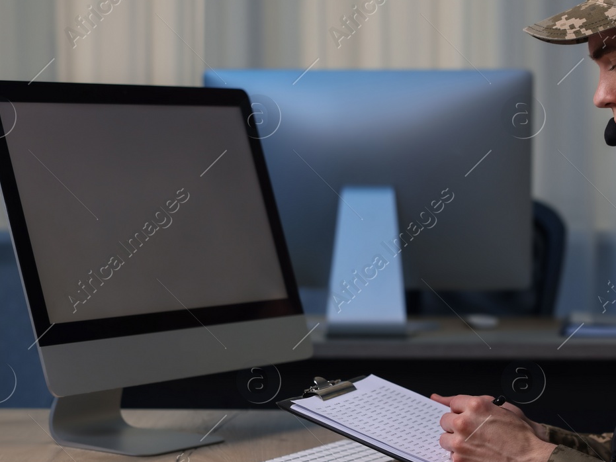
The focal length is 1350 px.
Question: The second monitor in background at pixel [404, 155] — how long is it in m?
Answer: 0.58 m

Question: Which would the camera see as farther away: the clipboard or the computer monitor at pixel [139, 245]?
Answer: The computer monitor

